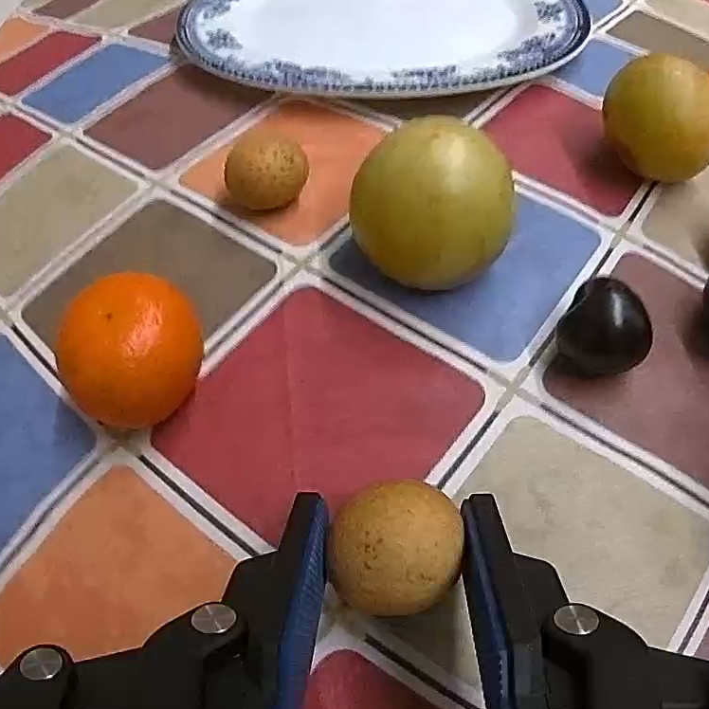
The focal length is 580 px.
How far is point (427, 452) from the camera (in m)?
0.15
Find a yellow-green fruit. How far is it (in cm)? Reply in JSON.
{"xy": [434, 196], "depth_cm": 14.7}
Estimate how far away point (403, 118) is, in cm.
22.1
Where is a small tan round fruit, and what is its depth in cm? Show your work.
Position in the image: (397, 542)
Opposite edges: (328, 548), (463, 548)
Size in the image = 463 - 328 = 135 px
Real size ≈ 2.6 cm
Depth = focal length · real size / size in the image = 580 · 2.6 / 135 = 11.2 cm
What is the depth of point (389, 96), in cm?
21.1
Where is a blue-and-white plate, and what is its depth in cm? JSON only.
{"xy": [360, 12], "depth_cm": 27.3}
